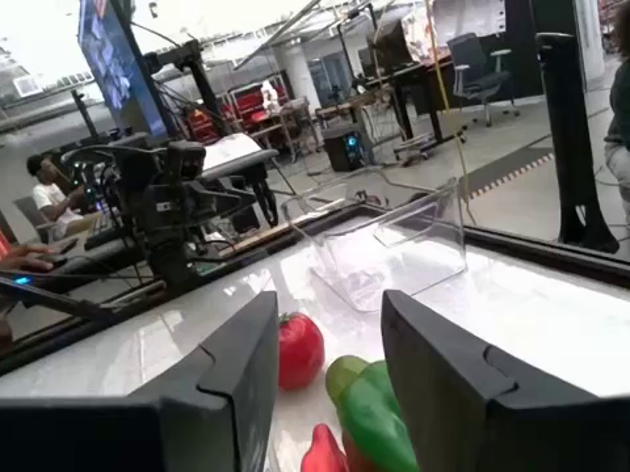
The scene depth at the surface at column 597, row 122 is 3.54 m.
Of the surface at column 495, row 294 and the surface at column 281, row 134, the shallower in depth is the surface at column 495, row 294.
Measured from the camera, the surface at column 63, row 63 sits behind the surface at column 482, row 207 by 1.30 m.
